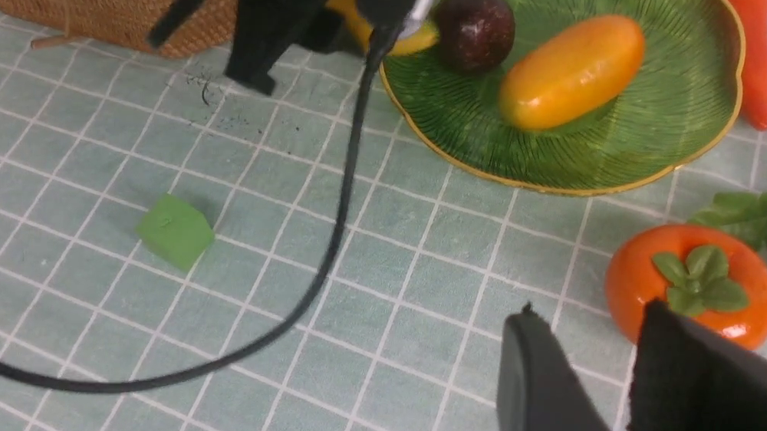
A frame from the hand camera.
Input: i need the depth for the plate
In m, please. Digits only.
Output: 0.51
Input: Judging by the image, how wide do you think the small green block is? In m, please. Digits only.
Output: 0.05
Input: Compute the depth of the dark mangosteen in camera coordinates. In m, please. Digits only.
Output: 0.50
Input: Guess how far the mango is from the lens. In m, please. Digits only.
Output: 0.46
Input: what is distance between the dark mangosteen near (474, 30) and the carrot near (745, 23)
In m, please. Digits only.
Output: 0.20
